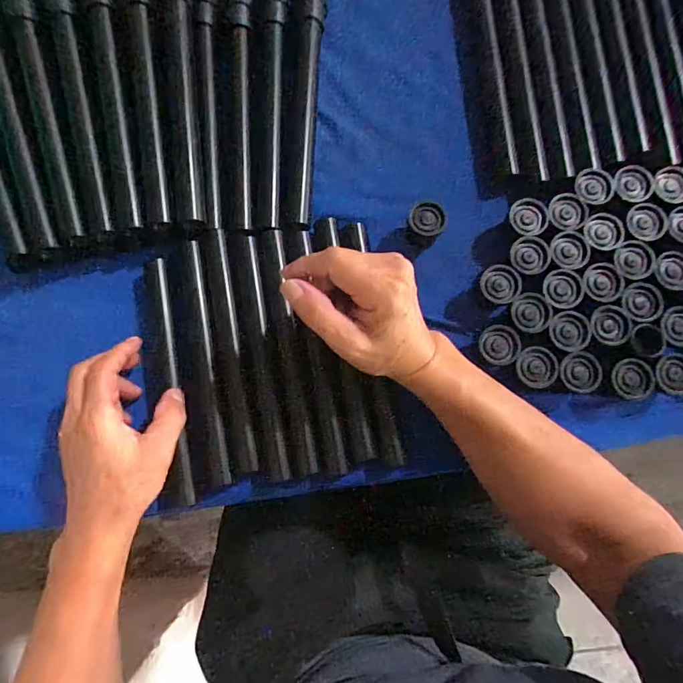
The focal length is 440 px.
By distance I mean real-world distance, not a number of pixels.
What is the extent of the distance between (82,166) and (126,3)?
0.158m

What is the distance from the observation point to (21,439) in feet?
1.319

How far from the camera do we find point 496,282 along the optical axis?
385mm

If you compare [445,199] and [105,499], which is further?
[445,199]

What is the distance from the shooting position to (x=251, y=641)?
1.386 feet

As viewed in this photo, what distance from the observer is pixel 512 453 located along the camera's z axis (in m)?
0.337

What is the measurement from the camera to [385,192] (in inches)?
16.66

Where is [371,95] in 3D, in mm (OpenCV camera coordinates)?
(31, -250, 443)

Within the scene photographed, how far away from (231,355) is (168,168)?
177 mm

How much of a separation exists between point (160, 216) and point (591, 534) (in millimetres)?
434

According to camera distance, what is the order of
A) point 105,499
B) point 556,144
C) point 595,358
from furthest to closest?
point 556,144, point 595,358, point 105,499

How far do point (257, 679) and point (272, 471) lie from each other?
0.657 feet

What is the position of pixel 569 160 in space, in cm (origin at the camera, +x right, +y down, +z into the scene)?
(21.0, -16.6, 40.2)

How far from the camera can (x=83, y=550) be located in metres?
0.310

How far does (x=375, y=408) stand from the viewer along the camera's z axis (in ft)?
1.250

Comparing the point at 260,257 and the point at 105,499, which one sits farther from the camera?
the point at 260,257

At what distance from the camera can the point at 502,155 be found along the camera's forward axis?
1.371 ft

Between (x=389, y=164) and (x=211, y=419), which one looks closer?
(x=211, y=419)

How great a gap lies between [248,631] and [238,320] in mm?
305

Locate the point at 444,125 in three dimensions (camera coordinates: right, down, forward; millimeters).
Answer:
(102, -215, 435)

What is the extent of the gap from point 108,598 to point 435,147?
0.473 meters

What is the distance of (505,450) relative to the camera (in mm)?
339

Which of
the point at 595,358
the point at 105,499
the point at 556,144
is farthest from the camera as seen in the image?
the point at 556,144
